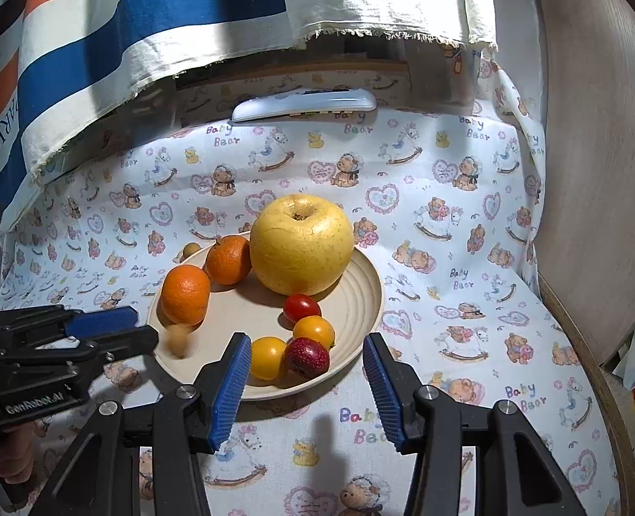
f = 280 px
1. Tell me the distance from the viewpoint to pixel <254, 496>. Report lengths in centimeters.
roughly 10.7 cm
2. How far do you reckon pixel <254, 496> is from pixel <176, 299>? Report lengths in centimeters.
roughly 14.8 cm
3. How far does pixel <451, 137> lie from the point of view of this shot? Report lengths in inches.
roughly 9.6 in
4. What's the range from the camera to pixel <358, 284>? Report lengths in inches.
roughly 9.3 in
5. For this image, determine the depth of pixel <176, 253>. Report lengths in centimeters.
roughly 31.6 cm
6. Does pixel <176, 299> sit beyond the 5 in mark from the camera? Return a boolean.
true
